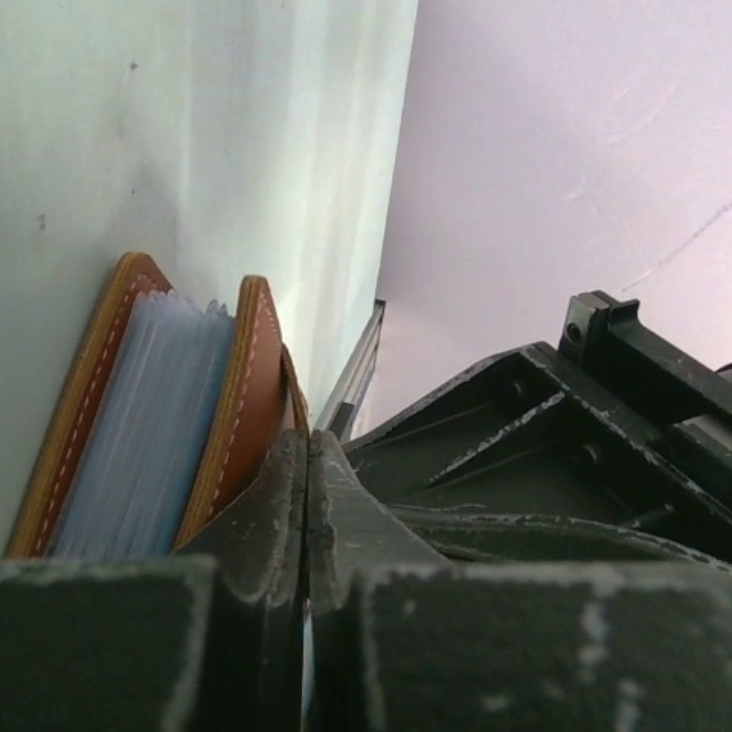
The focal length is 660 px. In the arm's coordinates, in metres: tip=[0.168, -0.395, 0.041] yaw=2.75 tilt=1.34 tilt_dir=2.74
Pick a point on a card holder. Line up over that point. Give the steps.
Card holder: at (260, 403)
Spot straight below the gripper: (307, 446)
Gap right in the picture ~ -0.010 m
Gap up in the picture ~ 0.027 m
Picture right, in the arm's axes = (cos(yaw), sin(yaw)) = (cos(2.75), sin(2.75)) = (-0.924, 0.382)
Picture up, in the arm's axes = (-sin(yaw), cos(yaw)) = (-0.382, -0.924)
Move = gap right * picture right + gap up * picture up = -0.010 * (-0.924, 0.382) + 0.027 * (-0.382, -0.924) = (-0.001, -0.029) m
Target = tip + move = (0.168, -0.395) + (-0.001, -0.029) = (0.167, -0.424) m
Length of the move = sqrt((-0.001)**2 + (-0.029)**2) = 0.029 m
Already lined up (within 0.02 m)? 0.029 >= 0.02, so no
